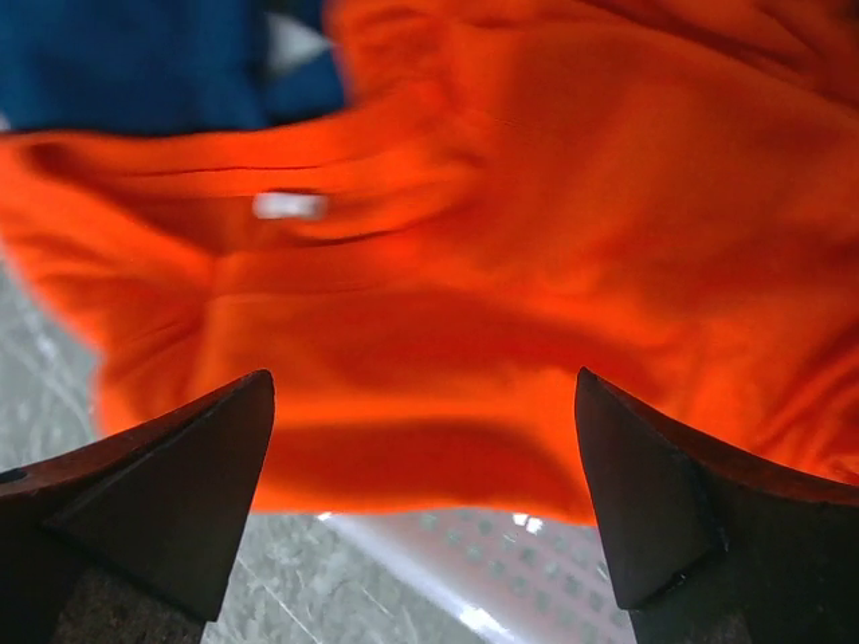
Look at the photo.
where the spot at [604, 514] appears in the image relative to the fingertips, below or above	below
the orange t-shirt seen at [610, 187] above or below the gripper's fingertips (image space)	above
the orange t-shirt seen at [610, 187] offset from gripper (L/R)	0.070m right
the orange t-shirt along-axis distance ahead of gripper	0.089m
